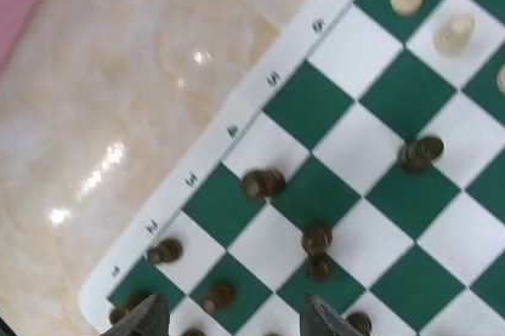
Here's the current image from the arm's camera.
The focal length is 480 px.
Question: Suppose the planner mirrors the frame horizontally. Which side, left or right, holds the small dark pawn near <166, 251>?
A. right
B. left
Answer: A

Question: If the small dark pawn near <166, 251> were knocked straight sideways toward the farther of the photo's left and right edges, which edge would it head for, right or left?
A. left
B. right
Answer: B

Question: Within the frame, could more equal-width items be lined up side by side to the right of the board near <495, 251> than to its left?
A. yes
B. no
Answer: B

